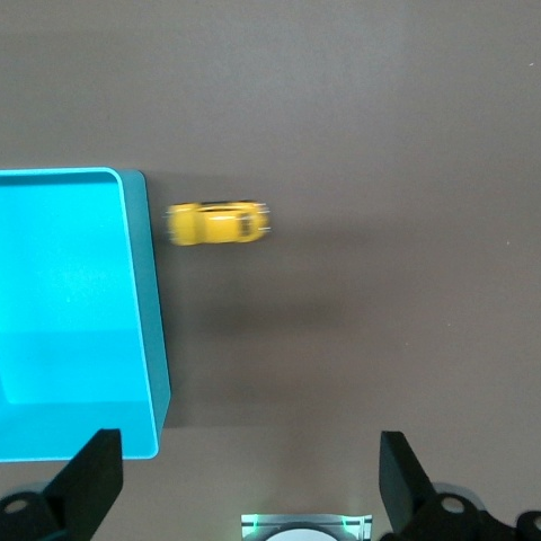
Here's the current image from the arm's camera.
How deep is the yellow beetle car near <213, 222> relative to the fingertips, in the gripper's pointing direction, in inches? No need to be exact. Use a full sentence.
Ignoring sideways offset, the yellow beetle car near <213, 222> is ahead of the fingertips along the gripper's axis by 12 inches.
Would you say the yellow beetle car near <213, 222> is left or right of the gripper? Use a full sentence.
Relative to my fingers, the yellow beetle car near <213, 222> is on my left.
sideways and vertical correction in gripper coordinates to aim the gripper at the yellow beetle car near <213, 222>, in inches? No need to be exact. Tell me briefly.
You'd move 2 inches left and 4 inches up.
